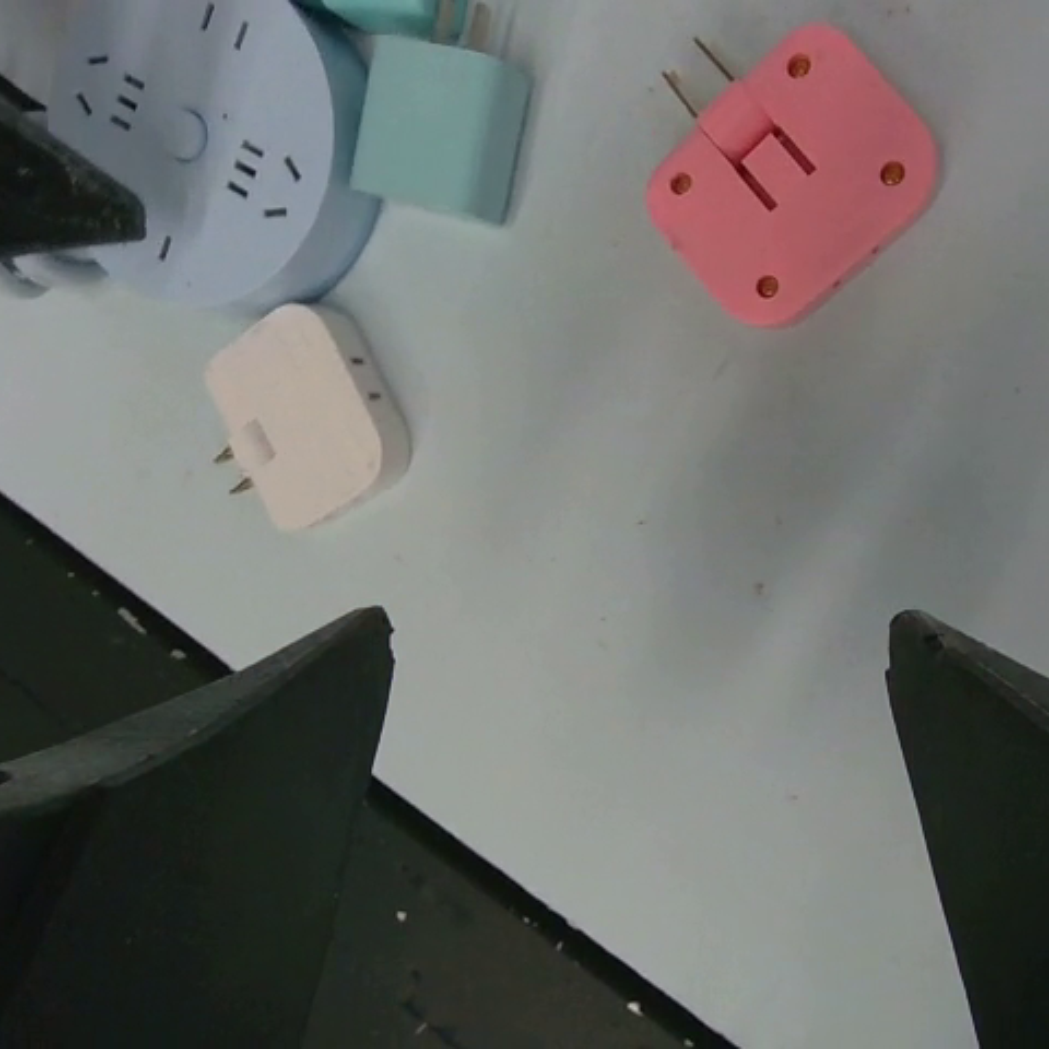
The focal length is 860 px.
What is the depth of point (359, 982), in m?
0.318
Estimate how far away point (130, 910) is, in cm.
7.5
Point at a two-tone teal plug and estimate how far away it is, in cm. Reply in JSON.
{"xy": [446, 108], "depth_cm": 22.8}
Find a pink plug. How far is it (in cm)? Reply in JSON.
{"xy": [805, 169], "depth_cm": 21.2}
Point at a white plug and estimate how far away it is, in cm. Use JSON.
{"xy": [315, 427], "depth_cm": 27.8}
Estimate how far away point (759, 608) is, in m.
0.249
